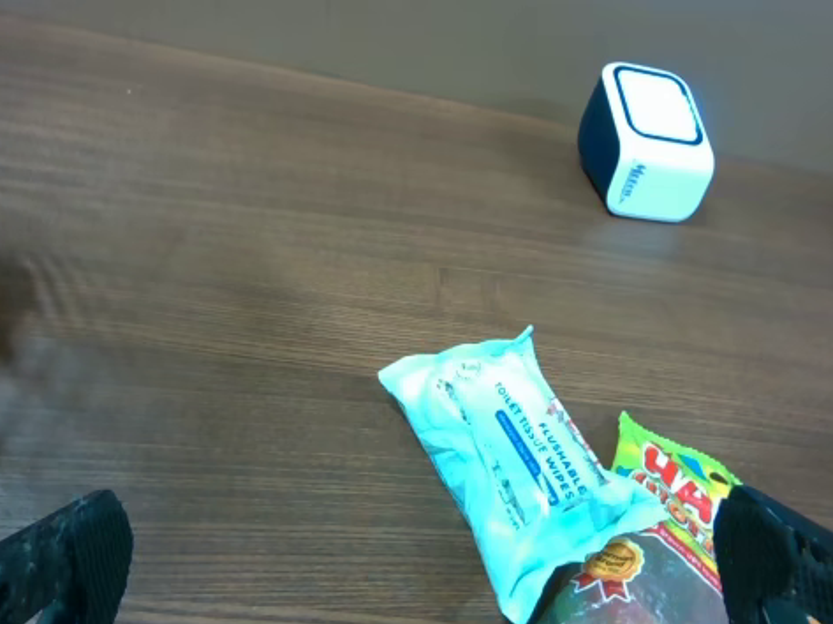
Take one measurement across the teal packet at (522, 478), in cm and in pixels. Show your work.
Real size ≈ 11.1 cm
Endpoints: (431, 355), (582, 559)
Size in the image = √((582 - 431)² + (559 - 355)²) = 254 px
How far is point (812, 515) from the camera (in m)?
0.297
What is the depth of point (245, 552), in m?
0.224
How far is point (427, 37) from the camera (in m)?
0.549
